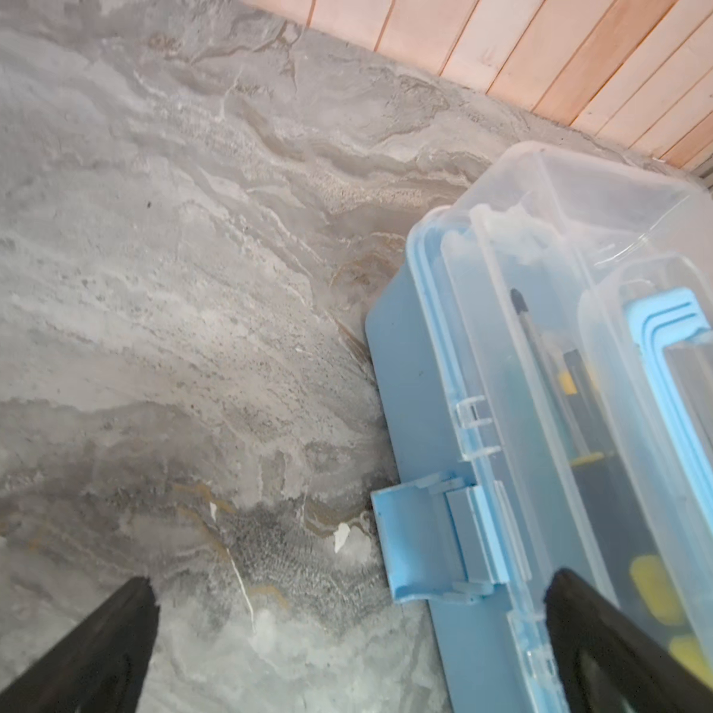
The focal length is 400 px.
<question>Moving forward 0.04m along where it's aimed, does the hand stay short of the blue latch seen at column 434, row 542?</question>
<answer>yes</answer>
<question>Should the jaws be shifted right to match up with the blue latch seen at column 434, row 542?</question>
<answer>yes</answer>
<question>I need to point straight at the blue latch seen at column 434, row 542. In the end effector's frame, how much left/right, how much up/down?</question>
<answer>right by 0.038m, then down by 0.055m</answer>
